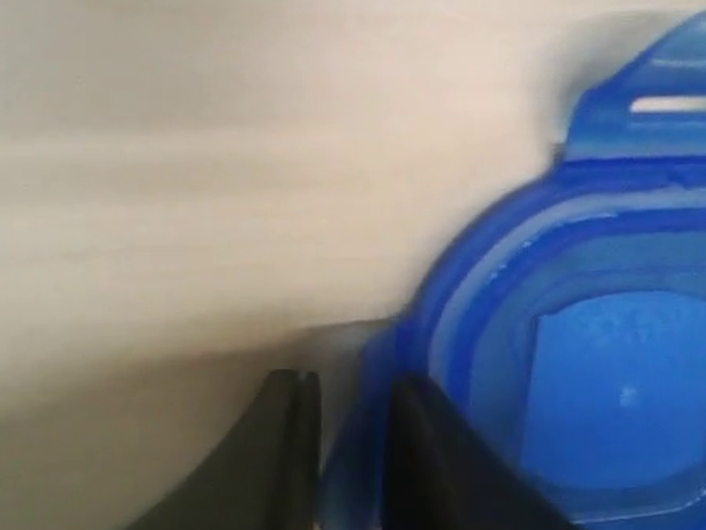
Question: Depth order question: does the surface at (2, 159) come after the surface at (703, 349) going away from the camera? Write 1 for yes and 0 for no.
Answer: 0

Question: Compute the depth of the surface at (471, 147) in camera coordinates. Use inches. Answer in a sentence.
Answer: Measured from the camera, the surface at (471, 147) is 4.5 inches away.

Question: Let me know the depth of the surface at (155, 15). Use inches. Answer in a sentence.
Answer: From the viewpoint of this photo, the surface at (155, 15) is 4.0 inches away.

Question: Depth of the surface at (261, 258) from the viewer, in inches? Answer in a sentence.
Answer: From where the picture was taken, the surface at (261, 258) is about 4.5 inches away.

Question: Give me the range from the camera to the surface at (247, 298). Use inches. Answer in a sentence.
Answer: From where the picture was taken, the surface at (247, 298) is about 4.6 inches away.

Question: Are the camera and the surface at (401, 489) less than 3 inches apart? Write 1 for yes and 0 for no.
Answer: 0

